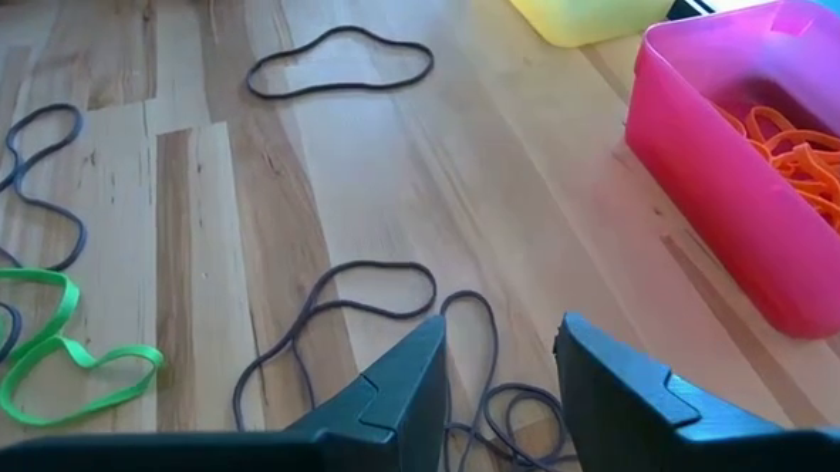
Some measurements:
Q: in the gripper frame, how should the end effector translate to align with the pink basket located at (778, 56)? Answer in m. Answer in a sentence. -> Pointing the fingers straight at the pink basket calls for a shift of 0.195 meters right and 0.073 meters up.
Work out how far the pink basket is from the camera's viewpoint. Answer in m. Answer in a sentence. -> In camera coordinates, the pink basket has a depth of 0.300 meters.
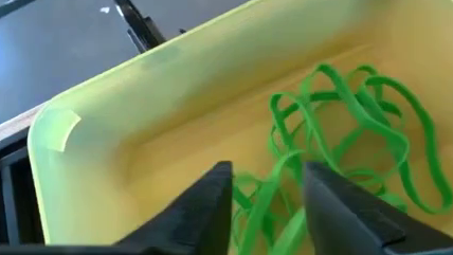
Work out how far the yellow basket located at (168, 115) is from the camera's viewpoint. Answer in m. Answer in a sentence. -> In camera coordinates, the yellow basket has a depth of 0.197 meters.
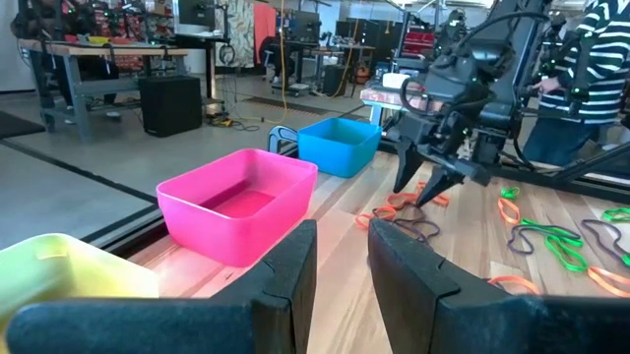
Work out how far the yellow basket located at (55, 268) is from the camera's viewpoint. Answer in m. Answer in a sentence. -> In camera coordinates, the yellow basket located at (55, 268) has a depth of 0.251 meters.
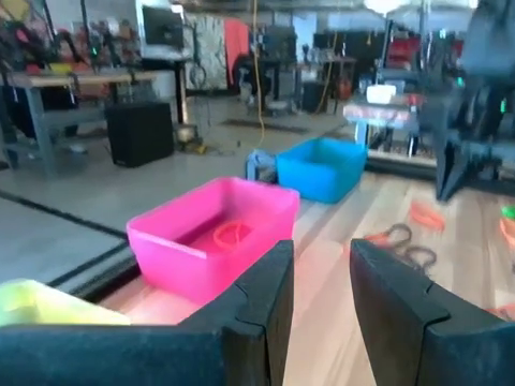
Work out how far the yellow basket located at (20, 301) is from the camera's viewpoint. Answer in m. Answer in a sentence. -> In camera coordinates, the yellow basket located at (20, 301) has a depth of 0.252 meters.
